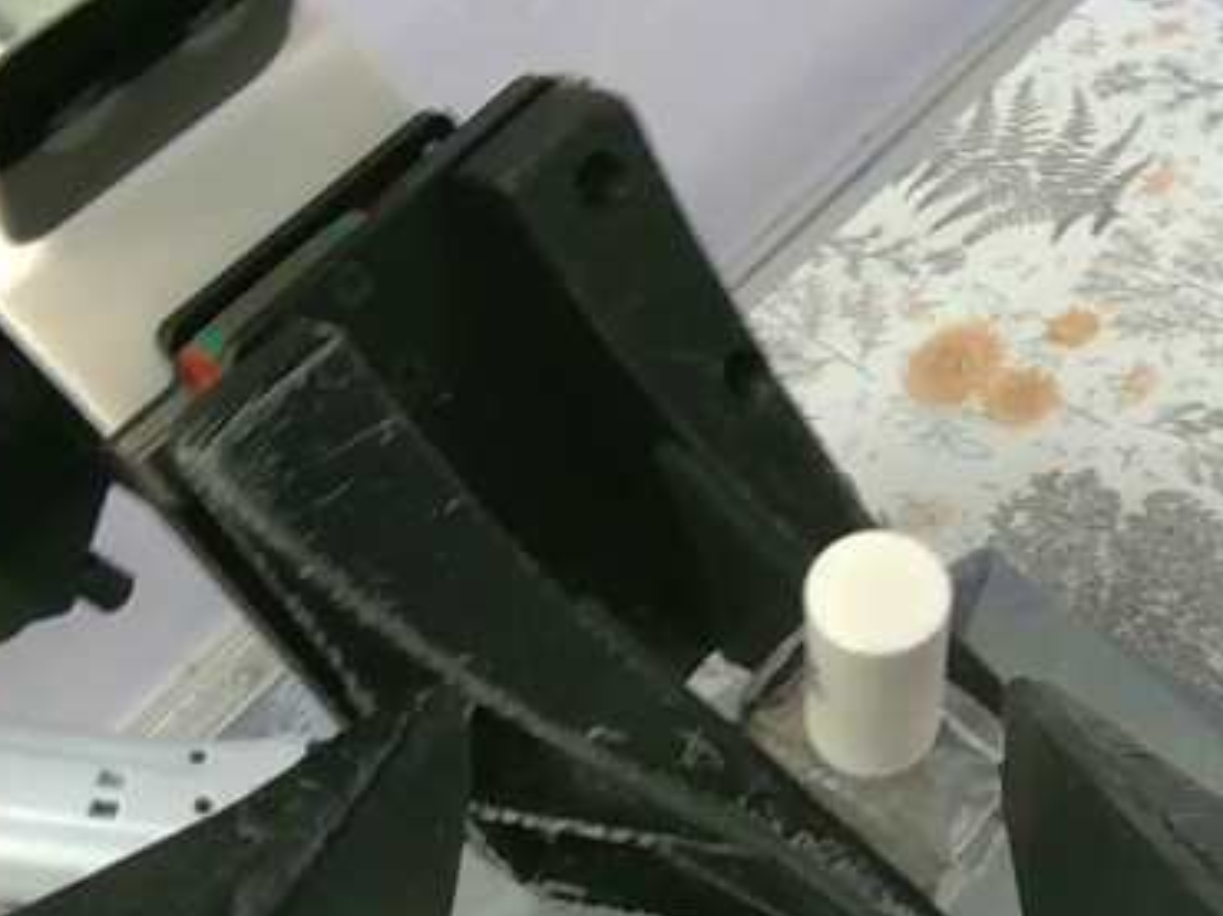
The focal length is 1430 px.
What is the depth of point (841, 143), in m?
0.80
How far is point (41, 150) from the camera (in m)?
0.14
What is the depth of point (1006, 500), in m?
0.58
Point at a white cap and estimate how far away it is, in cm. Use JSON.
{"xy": [874, 590], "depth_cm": 15.2}
